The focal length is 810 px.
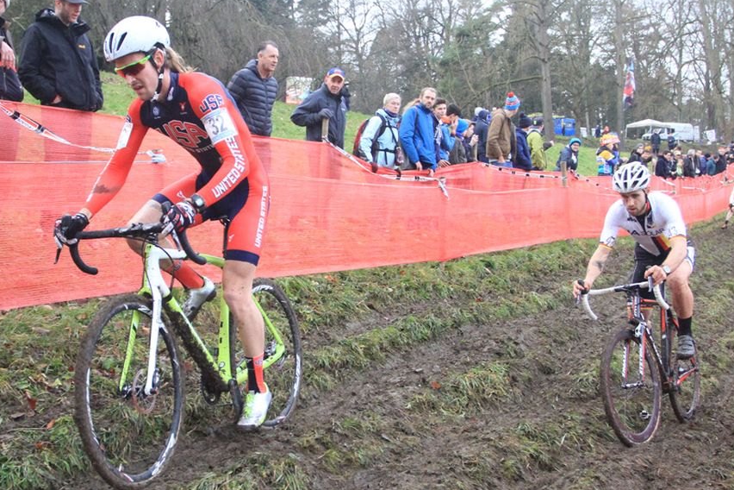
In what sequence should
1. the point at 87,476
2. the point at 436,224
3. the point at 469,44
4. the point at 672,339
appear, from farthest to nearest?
the point at 469,44
the point at 436,224
the point at 672,339
the point at 87,476

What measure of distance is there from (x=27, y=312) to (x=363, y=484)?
2.96 meters

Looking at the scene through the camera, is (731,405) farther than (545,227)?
No

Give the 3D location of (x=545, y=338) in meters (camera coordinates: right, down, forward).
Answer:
(1.97, 1.03, 8.97)

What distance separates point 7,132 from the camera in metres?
6.87

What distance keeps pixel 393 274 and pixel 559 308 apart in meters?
2.48

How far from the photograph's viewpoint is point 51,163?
6329 millimetres

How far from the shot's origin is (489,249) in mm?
12257

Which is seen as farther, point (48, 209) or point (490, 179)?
point (490, 179)

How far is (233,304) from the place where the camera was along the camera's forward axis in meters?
4.99

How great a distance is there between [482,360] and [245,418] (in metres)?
3.27

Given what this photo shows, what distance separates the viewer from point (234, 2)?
94.6ft

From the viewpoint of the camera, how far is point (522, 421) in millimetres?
6506

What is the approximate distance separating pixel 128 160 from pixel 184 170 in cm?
281

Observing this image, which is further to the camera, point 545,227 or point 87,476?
point 545,227

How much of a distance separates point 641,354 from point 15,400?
4.72m

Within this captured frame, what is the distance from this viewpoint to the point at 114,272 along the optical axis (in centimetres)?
683

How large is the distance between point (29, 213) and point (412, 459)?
3382 millimetres

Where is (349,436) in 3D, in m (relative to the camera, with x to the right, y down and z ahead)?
(-0.12, 1.34, 5.69)

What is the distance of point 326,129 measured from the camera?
418 inches

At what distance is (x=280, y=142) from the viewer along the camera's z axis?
31.2 feet

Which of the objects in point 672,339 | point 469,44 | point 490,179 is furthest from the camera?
point 469,44

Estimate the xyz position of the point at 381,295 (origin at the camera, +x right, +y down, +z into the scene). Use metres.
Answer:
(0.15, 0.55, 8.79)
